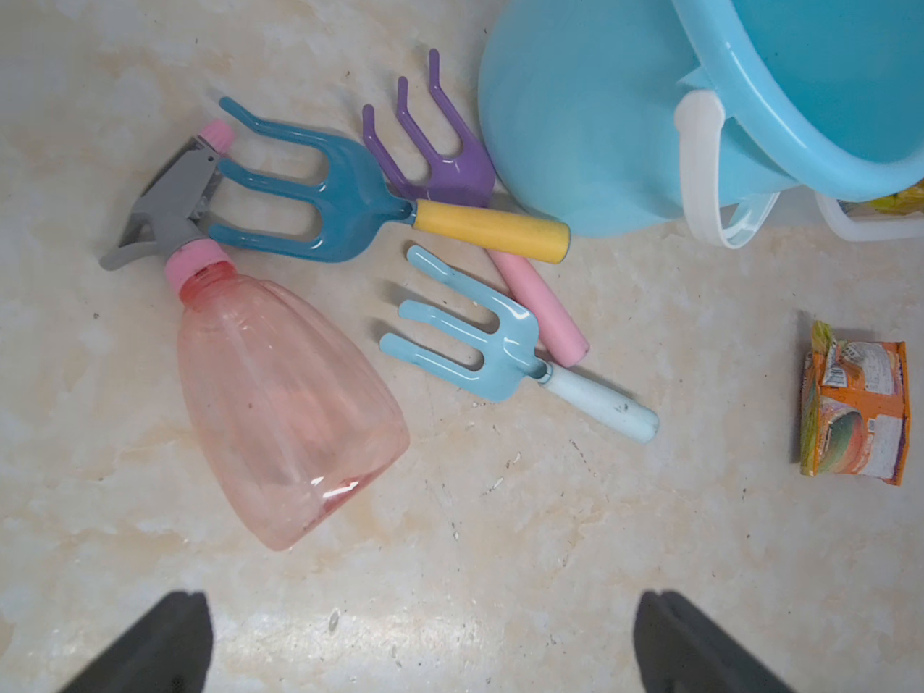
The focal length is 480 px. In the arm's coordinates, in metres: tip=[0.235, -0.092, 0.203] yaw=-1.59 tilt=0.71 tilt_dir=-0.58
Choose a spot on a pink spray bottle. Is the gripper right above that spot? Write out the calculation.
Pink spray bottle: at (297, 420)
Spot straight below the gripper: (293, 492)
Gap right in the picture ≈ 0.001 m
Gap up in the picture ≈ 0.027 m
Picture right, in the arm's axes = (cos(yaw), sin(yaw)) = (cos(-1.59), sin(-1.59)) = (-0.019, -1.000)
Picture up, in the arm's axes = (-sin(yaw), cos(yaw)) = (1.000, -0.019)
Move = gap right × picture right + gap up × picture up = 0.001 × (-0.019, -1.000) + 0.027 × (1.000, -0.019) = (0.027, -0.002) m
Target = tip + move = (0.235, -0.092) + (0.027, -0.002) = (0.262, -0.094) m
Length of the move = √(0.027² + (-0.002)²) = 0.027 m
Lined up (within 0.02 m)? 0.027 ≥ 0.02, so no
